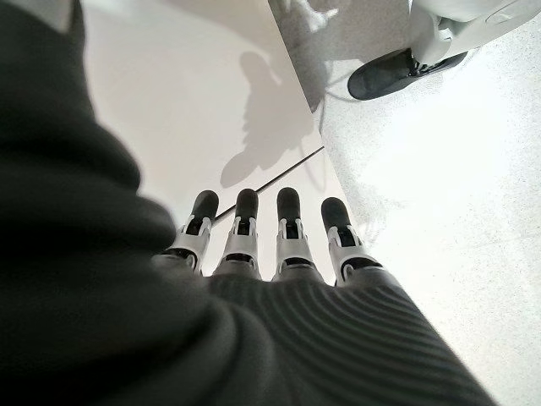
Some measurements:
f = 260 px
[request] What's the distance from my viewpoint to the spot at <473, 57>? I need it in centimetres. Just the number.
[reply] 46
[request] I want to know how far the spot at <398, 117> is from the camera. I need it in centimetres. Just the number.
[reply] 51
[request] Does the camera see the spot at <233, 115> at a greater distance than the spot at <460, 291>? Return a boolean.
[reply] False
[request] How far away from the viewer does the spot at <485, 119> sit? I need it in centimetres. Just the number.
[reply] 47
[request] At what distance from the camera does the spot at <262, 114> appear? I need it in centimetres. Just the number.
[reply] 37
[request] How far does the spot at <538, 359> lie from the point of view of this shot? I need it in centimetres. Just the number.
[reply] 50
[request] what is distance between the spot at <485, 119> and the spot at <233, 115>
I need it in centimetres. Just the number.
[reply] 46
